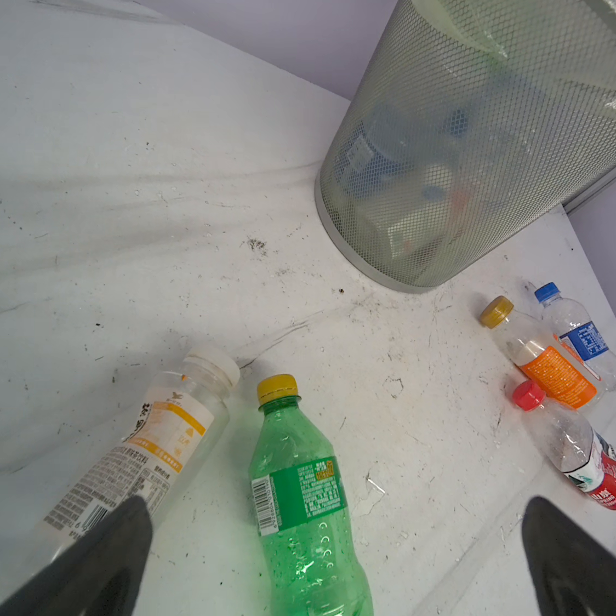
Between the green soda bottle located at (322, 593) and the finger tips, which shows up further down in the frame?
the green soda bottle located at (322, 593)
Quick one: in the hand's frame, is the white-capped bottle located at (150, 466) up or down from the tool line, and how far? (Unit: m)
0.072 meters down
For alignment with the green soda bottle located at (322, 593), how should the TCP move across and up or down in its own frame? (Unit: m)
0.009 meters to the left, 0.147 meters down
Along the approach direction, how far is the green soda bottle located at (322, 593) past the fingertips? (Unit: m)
0.062 meters
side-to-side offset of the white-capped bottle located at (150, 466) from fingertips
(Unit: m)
0.100 meters to the left
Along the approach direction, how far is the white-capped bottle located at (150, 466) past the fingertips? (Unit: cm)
8.2 centimeters
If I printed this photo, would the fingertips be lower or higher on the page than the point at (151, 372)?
lower
